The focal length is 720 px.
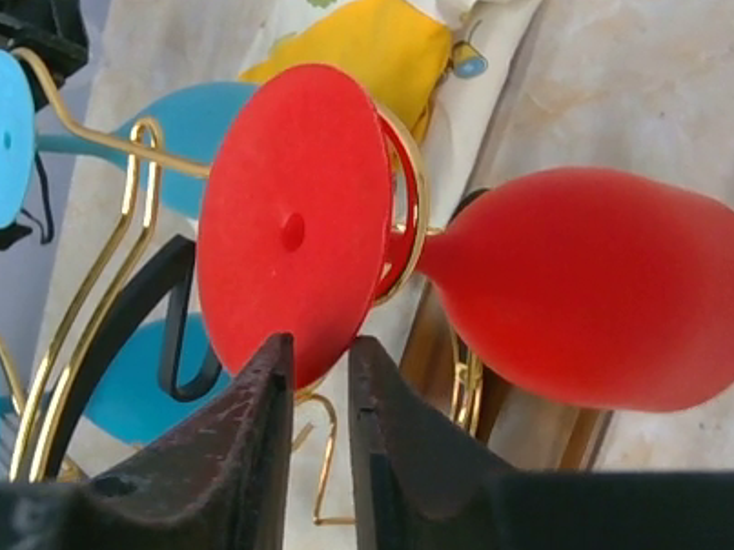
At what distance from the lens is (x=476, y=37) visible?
0.429 m

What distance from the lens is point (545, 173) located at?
229mm

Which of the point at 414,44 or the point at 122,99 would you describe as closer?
the point at 414,44

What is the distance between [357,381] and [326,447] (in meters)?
0.436

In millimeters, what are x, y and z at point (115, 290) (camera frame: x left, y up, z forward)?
(84, -5, 235)

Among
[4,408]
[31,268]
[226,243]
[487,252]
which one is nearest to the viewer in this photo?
[226,243]

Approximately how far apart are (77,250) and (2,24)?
0.366 metres

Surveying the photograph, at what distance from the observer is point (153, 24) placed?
0.716 m

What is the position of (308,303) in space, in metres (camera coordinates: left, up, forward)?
(0.013, -0.006, 0.153)

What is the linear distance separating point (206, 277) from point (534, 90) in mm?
319

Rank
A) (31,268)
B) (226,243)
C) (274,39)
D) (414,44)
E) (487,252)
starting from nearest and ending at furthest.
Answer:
(226,243) → (487,252) → (414,44) → (274,39) → (31,268)

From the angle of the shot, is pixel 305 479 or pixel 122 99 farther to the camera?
pixel 122 99

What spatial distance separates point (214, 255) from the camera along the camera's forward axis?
17.7 centimetres

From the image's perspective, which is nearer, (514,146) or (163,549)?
(163,549)

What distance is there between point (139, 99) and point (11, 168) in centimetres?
46.4

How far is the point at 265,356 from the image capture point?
4.97 inches

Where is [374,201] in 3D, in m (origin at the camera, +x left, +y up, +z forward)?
(-0.001, 0.015, 0.141)

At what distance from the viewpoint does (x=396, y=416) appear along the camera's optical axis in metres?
0.098

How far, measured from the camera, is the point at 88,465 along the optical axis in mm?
748

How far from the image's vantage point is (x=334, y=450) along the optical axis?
53.0 cm

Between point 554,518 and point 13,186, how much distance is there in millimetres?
304

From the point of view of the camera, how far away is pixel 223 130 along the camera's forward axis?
34.3 cm

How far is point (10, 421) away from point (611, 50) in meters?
0.366
